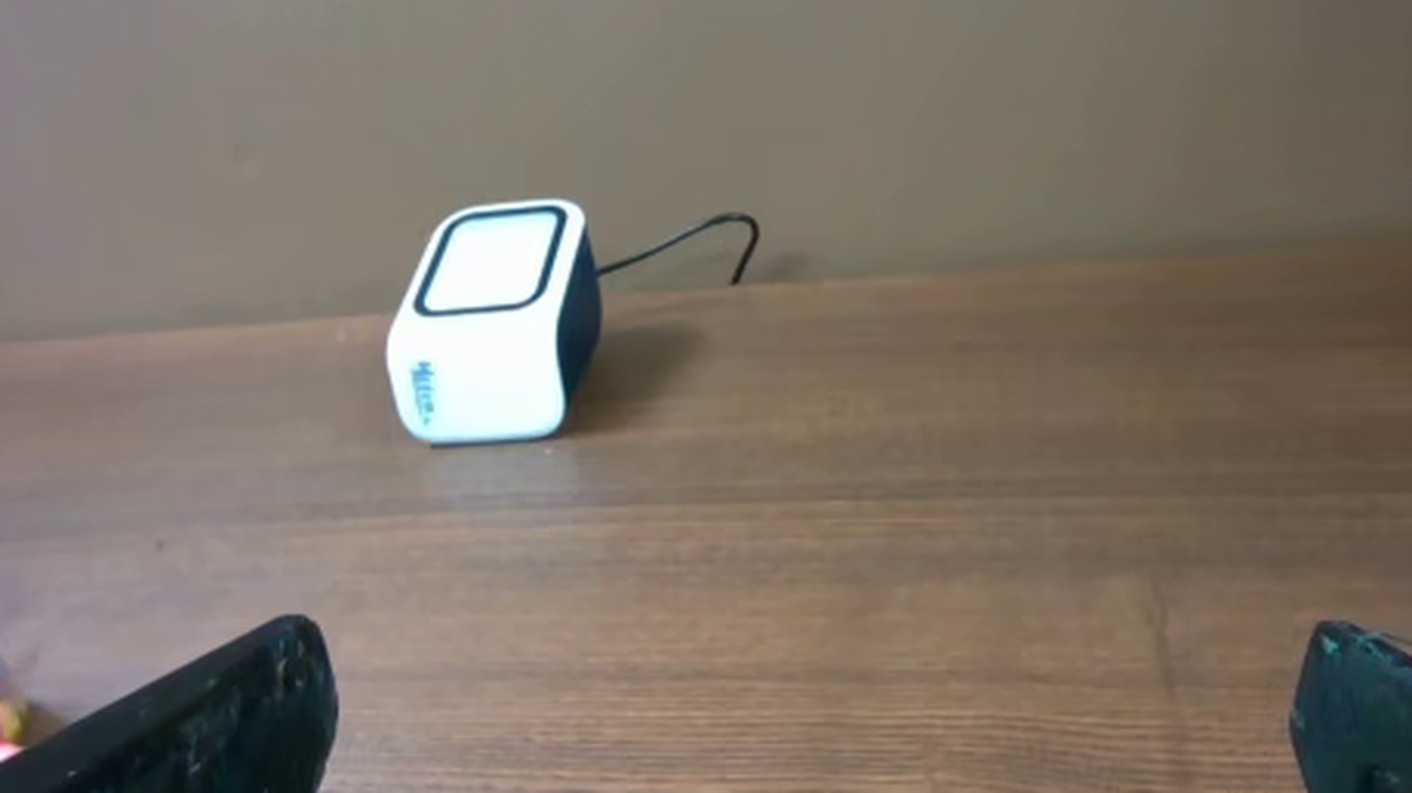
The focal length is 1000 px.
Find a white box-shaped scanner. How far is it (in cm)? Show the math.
Location: (493, 336)
Endpoints: (395, 321), (598, 321)
Size in pixels = 598 - 395 = 203 px
Physical size ≈ 10.1 cm
Depth = focal length * physical size / size in pixels = 1000 * 10.1 / 203 = 49.8 cm
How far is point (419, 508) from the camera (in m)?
0.462
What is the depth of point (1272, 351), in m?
0.494
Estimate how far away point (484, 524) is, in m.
0.445
